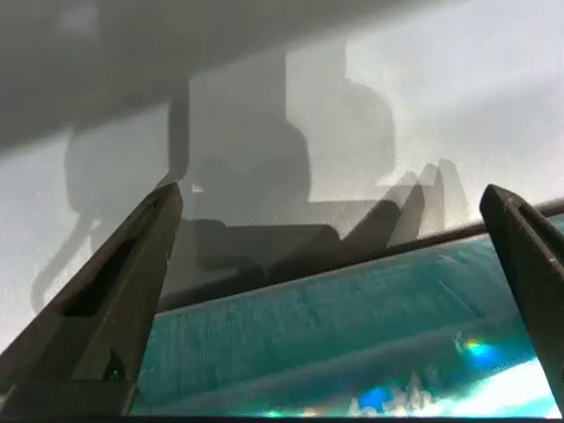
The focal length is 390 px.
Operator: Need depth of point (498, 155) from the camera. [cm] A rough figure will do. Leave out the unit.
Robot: 17
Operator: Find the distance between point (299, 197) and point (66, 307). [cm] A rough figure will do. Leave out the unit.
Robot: 10
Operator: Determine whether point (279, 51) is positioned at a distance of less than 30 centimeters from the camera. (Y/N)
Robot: Y
